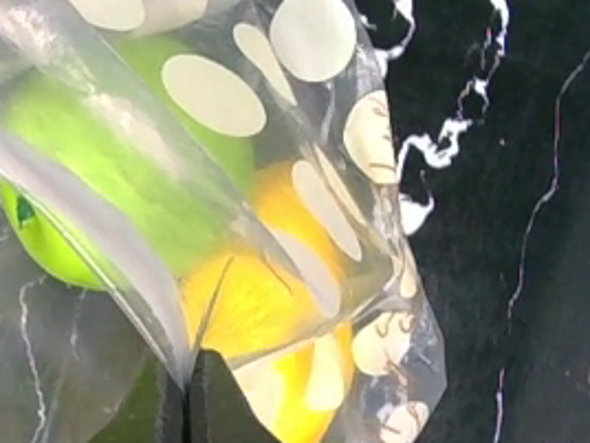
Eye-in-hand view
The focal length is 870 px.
[request] How far back from the lens is point (522, 314) in centimeters?
[reply] 36.8 centimetres
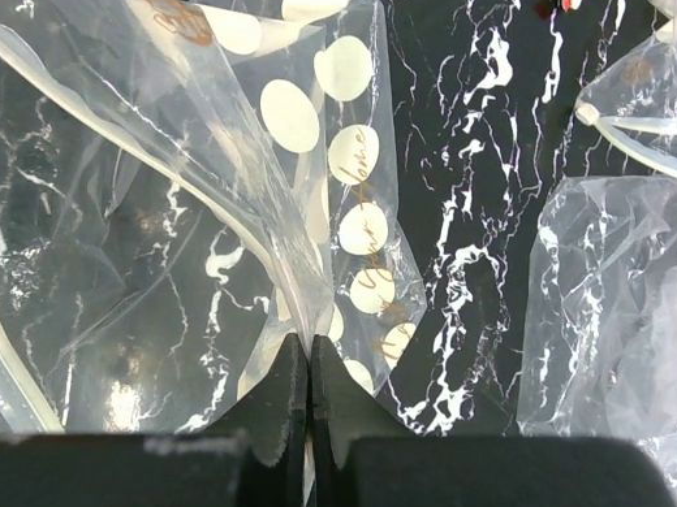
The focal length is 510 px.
[request] How far back from the lens is point (82, 168) in centimeters?
[reply] 26.9 centimetres
